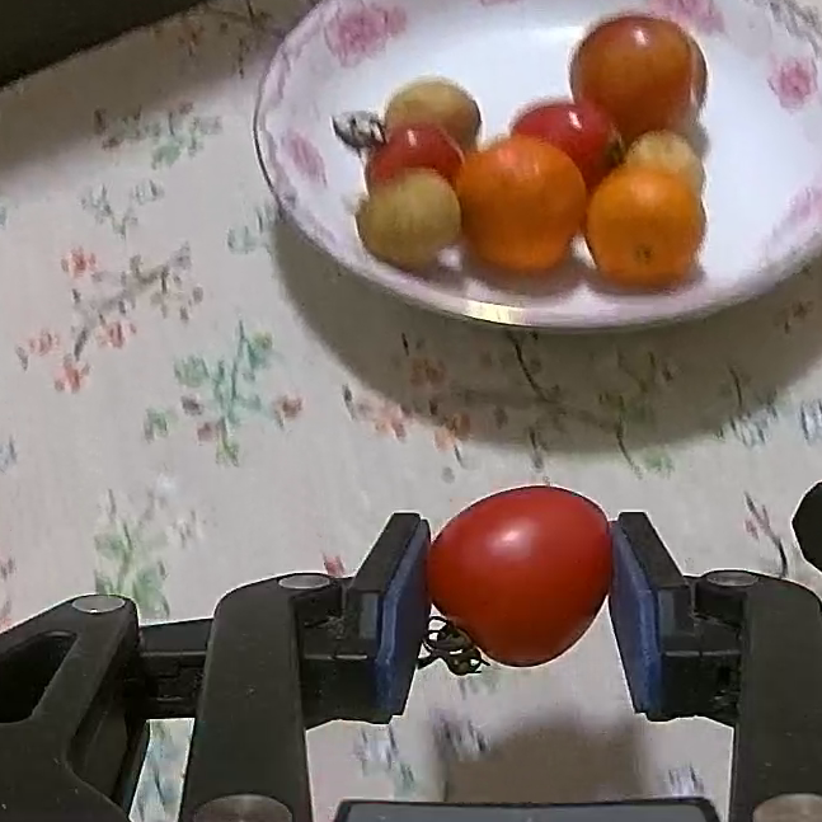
The true width of the red tomato is 2.9 centimetres.
Checking the red tomato against the plate, the one with less depth is the red tomato.
The red tomato at pixel x=520, y=573 lies at a distance from the plate at pixel x=799, y=211 of about 15.8 centimetres.
